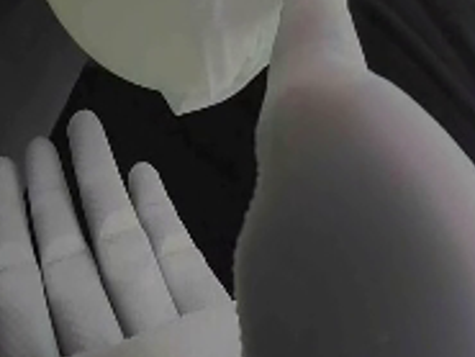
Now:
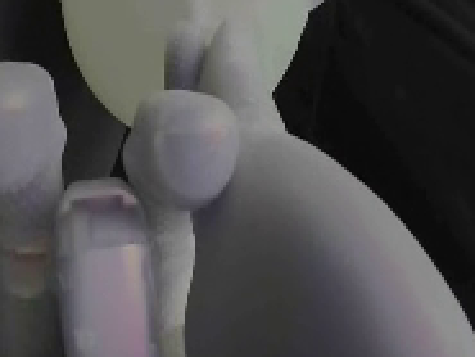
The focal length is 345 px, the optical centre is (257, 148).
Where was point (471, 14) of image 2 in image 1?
[440, 42]
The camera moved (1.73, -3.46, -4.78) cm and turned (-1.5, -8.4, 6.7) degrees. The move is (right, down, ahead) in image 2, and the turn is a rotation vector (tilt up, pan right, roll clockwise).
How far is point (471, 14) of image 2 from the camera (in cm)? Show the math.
Same point in image 1: (440, 42)
Lens distortion: too large to triangulate
Estimated depth ≈ 104.2 cm
